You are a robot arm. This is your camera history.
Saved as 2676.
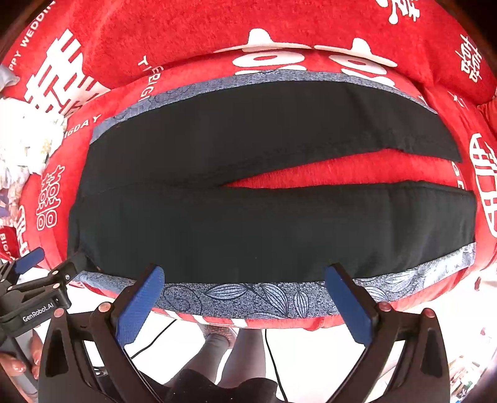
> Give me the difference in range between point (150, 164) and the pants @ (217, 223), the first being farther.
Roughly 4.3 cm
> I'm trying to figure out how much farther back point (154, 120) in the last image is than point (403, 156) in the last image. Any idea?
Roughly 6.6 cm
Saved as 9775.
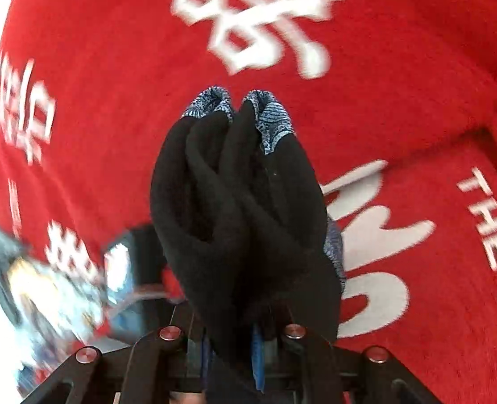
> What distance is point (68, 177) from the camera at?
Roughly 45.6 cm
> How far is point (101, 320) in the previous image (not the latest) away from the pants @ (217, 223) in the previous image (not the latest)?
Roughly 15.3 cm
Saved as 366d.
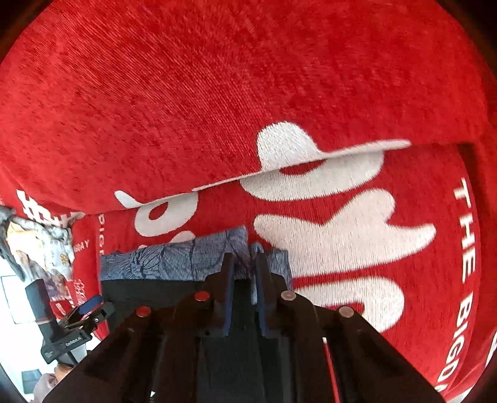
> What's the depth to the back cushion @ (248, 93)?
Roughly 9.7 cm
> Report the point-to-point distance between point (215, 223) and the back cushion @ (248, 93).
Roughly 13.5 cm
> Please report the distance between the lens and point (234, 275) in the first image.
Roughly 20.3 cm
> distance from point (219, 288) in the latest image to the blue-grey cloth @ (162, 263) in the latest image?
Roughly 8.1 cm
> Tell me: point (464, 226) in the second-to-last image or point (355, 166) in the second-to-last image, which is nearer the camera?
Point (464, 226) in the second-to-last image
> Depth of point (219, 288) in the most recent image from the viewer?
Roughly 8.4 cm
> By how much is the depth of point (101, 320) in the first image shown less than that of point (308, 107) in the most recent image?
4.5 cm
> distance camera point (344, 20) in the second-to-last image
Roughly 21.8 cm
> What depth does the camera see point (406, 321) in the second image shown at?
Roughly 19.8 cm
